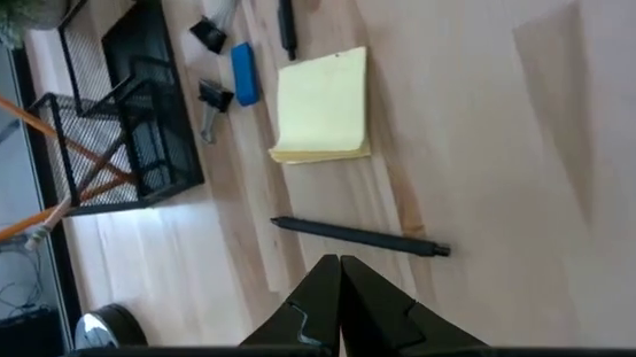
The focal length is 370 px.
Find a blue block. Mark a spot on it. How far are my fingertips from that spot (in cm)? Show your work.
Where the fingertips would meet: pixel (346, 274), depth ~ 11.0 cm
Blue block: pixel (243, 59), depth ~ 31.2 cm
Ahead = object depth - fingertip depth = 31.2 - 11.0 = 20.2 cm
Right of the fingertips ~ -6.7 cm
Down from the fingertips ~ -14.6 cm
Distance = sqrt(ahead**2 + right**2 + down**2) = sqrt(20.2**2 + (-6.7)**2 + (-14.6)**2) = 25.8 cm
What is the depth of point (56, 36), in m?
0.495
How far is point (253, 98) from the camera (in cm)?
31.3
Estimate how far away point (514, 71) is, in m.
0.211
